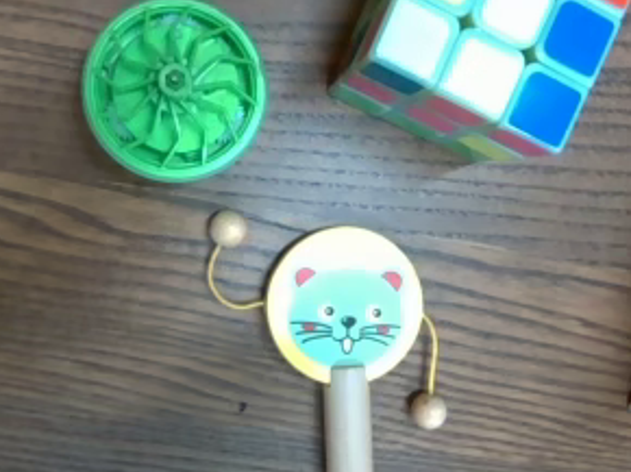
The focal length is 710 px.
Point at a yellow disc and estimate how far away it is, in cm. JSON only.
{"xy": [344, 303], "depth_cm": 22.3}
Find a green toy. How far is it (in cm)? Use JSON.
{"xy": [175, 88], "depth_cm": 19.7}
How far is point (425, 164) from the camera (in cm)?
23.2
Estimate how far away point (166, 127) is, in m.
0.199
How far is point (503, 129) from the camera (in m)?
0.178
